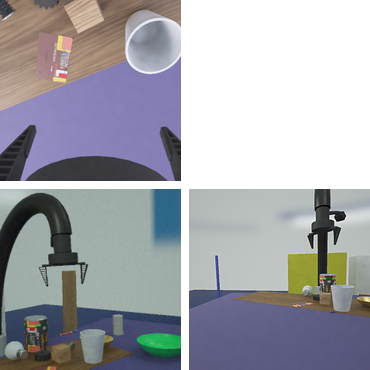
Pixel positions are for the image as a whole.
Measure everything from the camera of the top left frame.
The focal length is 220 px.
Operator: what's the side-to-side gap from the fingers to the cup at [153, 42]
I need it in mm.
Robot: Right 85 mm.
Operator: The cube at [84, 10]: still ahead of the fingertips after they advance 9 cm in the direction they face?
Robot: Yes.
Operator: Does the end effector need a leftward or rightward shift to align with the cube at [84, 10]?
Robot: Left.
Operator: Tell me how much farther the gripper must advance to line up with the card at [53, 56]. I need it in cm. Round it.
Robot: 22 cm.
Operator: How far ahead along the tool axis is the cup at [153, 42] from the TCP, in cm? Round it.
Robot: 21 cm.
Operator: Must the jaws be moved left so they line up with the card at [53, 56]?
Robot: Yes.
